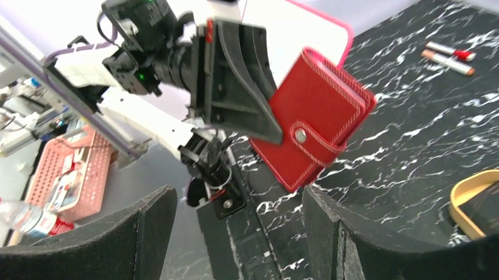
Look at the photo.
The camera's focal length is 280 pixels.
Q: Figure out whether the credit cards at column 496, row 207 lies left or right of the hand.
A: right
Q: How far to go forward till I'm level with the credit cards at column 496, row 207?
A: 11.3 centimeters
